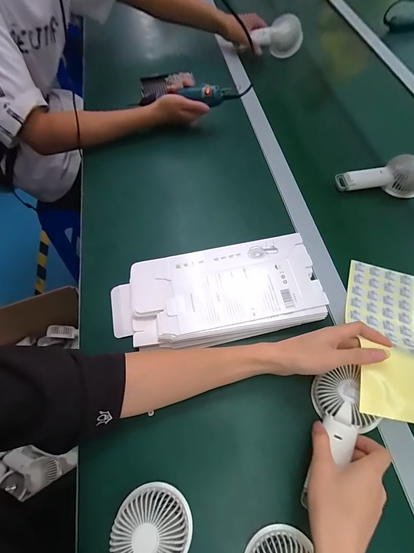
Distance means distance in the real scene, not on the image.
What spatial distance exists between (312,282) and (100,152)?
0.560 m

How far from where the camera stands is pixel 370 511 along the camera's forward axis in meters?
0.246

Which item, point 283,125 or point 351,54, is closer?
point 283,125

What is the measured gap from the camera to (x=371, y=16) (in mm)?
1174

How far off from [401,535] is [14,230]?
5.817ft

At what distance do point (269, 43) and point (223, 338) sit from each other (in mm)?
796

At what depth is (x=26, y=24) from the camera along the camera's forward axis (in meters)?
0.671

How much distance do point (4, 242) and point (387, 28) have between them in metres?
1.746

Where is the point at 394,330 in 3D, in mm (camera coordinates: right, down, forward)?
(293, 86, 415)

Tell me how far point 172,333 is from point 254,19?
0.845 m

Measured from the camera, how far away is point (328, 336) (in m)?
0.337

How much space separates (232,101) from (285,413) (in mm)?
601

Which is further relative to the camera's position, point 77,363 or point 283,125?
point 283,125

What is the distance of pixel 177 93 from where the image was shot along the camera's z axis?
64.8 centimetres

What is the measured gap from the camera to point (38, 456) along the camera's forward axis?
74.1 cm

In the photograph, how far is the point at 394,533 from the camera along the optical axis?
16.52 inches

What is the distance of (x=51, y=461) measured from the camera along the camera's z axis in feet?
2.413

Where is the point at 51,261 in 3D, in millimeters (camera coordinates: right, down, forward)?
(-762, -64, 1418)

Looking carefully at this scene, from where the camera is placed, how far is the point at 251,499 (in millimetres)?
325

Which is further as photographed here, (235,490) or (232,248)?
(232,248)

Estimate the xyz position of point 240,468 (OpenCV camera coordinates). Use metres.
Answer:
(0.045, 0.253, 0.345)

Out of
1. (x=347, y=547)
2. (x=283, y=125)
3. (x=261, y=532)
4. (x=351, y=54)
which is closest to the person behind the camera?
(x=347, y=547)

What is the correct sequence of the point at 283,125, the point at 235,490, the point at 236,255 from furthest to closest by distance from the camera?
the point at 283,125 > the point at 236,255 > the point at 235,490
